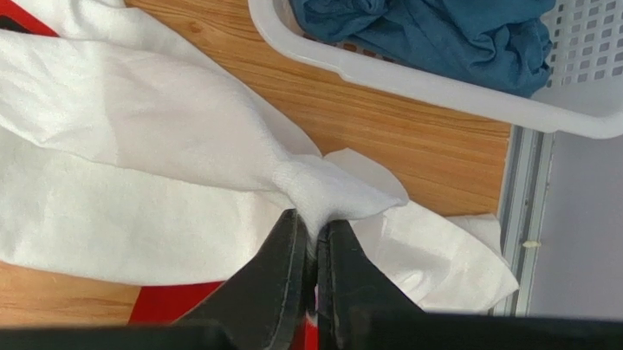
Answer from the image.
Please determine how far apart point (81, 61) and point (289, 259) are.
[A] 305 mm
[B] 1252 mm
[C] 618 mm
[A]
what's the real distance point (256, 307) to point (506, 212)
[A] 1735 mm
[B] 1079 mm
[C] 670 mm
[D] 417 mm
[D]
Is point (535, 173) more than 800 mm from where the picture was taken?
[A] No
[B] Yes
[A]
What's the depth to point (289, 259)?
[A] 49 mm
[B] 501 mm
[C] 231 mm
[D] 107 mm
[D]
